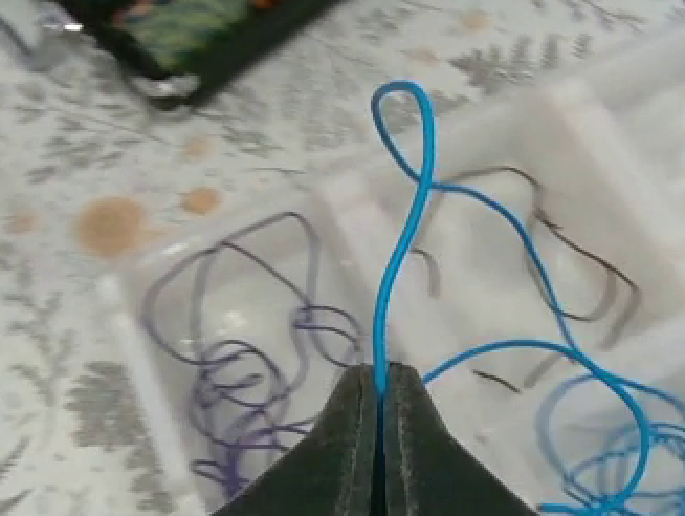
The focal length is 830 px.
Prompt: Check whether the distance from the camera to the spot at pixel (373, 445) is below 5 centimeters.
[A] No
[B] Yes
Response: A

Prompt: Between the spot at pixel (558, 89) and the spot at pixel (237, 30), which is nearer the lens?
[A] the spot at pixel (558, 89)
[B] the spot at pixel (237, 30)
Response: A

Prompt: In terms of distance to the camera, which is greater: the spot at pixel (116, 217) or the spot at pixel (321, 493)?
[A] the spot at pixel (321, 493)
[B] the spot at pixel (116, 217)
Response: B

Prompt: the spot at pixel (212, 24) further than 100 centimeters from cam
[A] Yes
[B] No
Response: B

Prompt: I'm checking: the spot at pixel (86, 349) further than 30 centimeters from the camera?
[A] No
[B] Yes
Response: B

